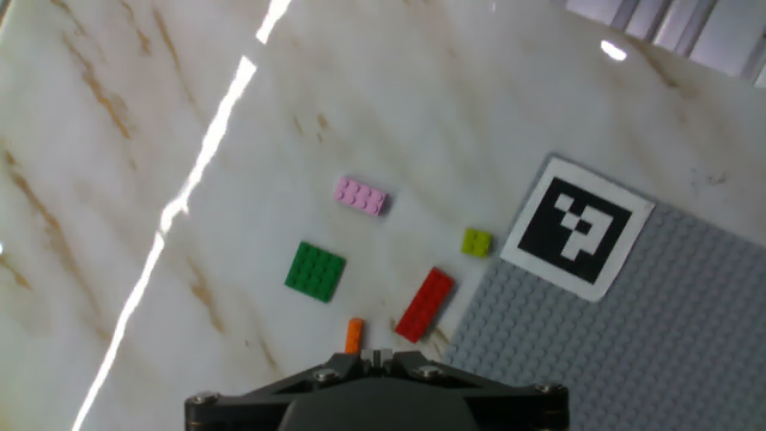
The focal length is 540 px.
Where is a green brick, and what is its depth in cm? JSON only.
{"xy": [317, 267], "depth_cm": 35.5}
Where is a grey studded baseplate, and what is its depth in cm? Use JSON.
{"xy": [652, 352], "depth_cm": 32.6}
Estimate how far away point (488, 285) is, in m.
0.340
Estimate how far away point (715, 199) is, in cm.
32.2
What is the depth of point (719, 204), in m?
0.321
